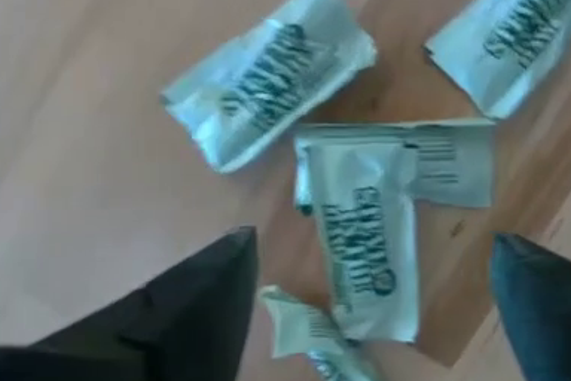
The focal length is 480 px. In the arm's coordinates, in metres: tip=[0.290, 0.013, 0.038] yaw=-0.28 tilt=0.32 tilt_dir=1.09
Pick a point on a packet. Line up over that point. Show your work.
Packet: pixel (280, 69)
Spot straight below the gripper: (365, 233)
Offset right in the picture ≈ -0.024 m
Offset up in the picture ≈ 0.048 m
Picture right, in the arm's axes = (cos(yaw), sin(yaw)) = (cos(-0.28), sin(-0.28)) = (0.961, -0.276)
Picture up, in the arm's axes = (-sin(yaw), cos(yaw)) = (0.276, 0.961)
Move = offset right × picture right + offset up × picture up = -0.024 × (0.961, -0.276) + 0.048 × (0.276, 0.961) = (-0.010, 0.053) m
New position = tip + move = (0.290, 0.013) + (-0.010, 0.053) = (0.280, 0.066) m
Distance to move = √((-0.010)² + 0.053²) = 0.054 m
Lined up to begin with (within 0.02 m)? 0.054 ≥ 0.02, so no
